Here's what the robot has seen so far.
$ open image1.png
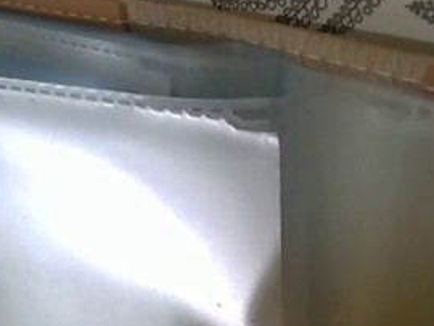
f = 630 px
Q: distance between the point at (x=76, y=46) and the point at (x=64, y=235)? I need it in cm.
The distance from the point at (x=76, y=46) to the point at (x=64, y=235) is 3.2 cm.
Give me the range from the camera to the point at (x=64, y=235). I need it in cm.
The distance from the camera to the point at (x=64, y=235) is 10.4 cm.
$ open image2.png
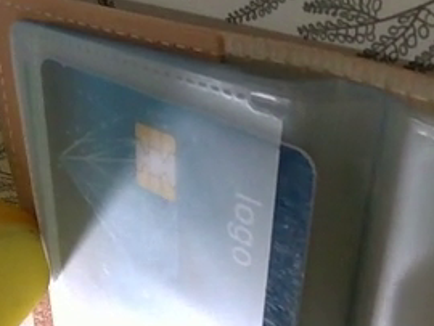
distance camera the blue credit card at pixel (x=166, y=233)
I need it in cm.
The distance from the camera to the blue credit card at pixel (x=166, y=233) is 10.7 cm.
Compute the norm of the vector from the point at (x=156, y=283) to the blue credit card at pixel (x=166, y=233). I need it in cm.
The Euclidean distance from the point at (x=156, y=283) to the blue credit card at pixel (x=166, y=233) measures 1.3 cm.
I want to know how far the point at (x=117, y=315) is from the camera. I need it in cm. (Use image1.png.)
The point at (x=117, y=315) appears at a camera distance of 10.4 cm.
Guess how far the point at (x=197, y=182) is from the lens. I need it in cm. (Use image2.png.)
The distance between the lens and the point at (x=197, y=182) is 9.7 cm.
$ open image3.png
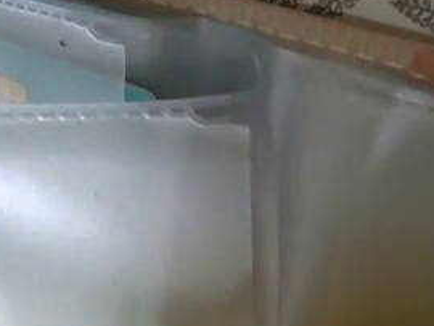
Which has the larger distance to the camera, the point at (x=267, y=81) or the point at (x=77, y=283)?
Of the point at (x=267, y=81) and the point at (x=77, y=283), the one farther from the camera is the point at (x=77, y=283).
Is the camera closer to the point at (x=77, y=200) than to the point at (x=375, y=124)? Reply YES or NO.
NO
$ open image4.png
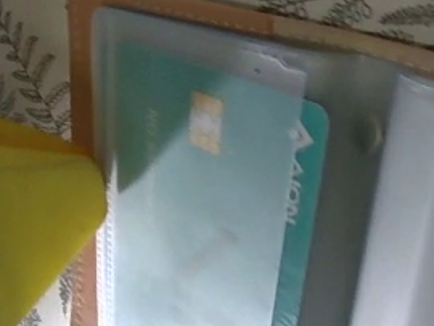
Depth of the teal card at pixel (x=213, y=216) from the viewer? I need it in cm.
The teal card at pixel (x=213, y=216) appears at a camera distance of 12.9 cm.
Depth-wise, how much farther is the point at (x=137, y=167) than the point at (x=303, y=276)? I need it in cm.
With the point at (x=303, y=276) set to zero depth, the point at (x=137, y=167) sits at 2.4 cm.
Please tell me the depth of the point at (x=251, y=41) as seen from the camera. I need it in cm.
The point at (x=251, y=41) appears at a camera distance of 11.5 cm.
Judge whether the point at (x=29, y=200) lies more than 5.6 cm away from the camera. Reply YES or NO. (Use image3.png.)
YES
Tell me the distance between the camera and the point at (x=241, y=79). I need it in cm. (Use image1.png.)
The camera depth at the point at (x=241, y=79) is 7.7 cm.
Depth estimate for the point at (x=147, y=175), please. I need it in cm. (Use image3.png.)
The point at (x=147, y=175) appears at a camera distance of 8.2 cm.
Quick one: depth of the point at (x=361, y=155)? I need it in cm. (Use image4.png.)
By my estimate, the point at (x=361, y=155) is 10.6 cm from the camera.
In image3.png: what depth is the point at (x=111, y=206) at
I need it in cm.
By my estimate, the point at (x=111, y=206) is 8.6 cm from the camera.
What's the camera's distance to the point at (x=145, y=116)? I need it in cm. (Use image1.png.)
The distance from the camera to the point at (x=145, y=116) is 8.1 cm.
